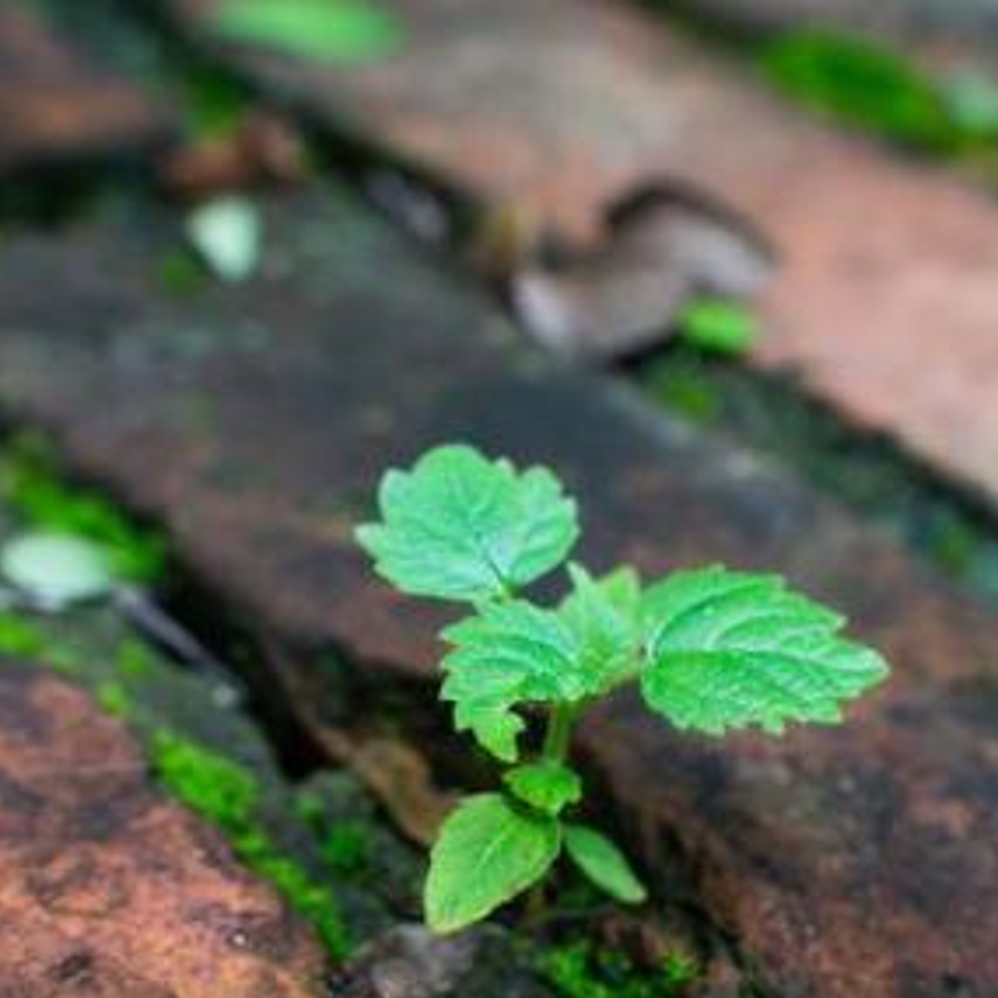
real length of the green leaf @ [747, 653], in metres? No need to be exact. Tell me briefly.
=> Maybe 0.02 meters.
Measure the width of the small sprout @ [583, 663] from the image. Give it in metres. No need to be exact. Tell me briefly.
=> Around 0.05 meters across.
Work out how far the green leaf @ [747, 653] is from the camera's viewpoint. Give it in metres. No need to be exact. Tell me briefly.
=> Roughly 0.26 meters.
